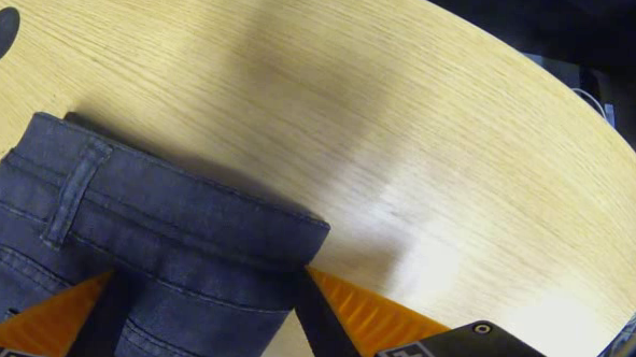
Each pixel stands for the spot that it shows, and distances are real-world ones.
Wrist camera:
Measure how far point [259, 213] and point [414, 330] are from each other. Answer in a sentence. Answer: My estimate is 8 centimeters.
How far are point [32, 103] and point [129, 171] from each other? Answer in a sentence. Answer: I get 11 centimeters.
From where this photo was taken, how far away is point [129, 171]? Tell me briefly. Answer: 13 centimeters, roughly.
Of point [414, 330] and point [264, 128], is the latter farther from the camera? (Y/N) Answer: Y.
